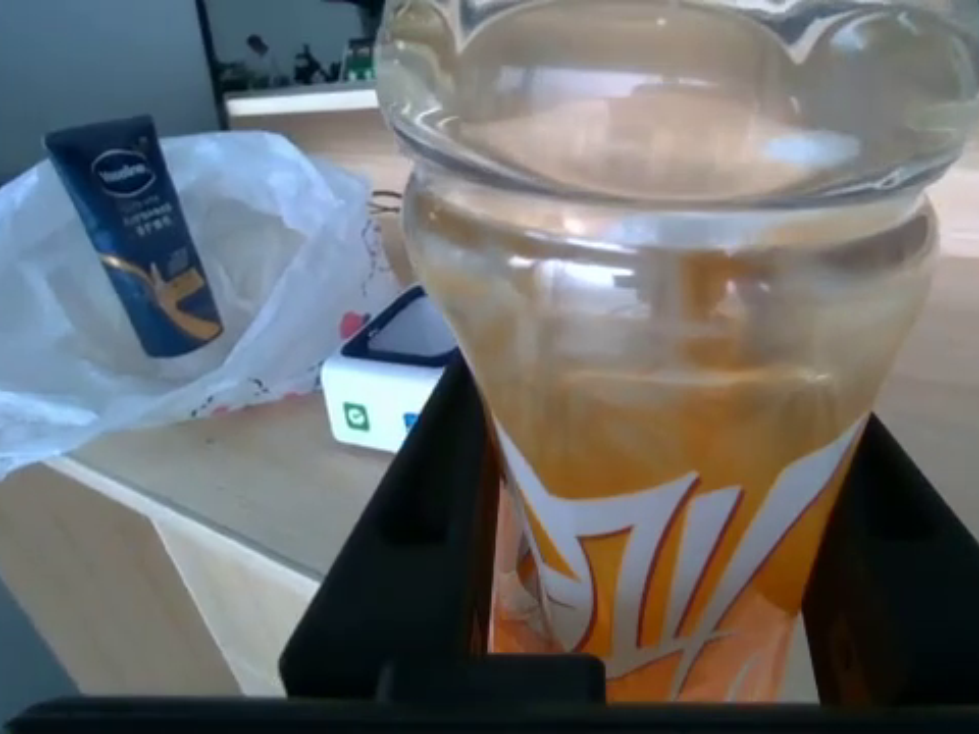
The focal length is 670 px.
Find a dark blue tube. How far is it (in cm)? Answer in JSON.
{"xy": [107, 155], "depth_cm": 47.7}
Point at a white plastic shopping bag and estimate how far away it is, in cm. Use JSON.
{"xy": [278, 223], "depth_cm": 60.5}
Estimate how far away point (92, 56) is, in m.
0.81
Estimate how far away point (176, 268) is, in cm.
52.3
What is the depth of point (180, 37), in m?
0.77
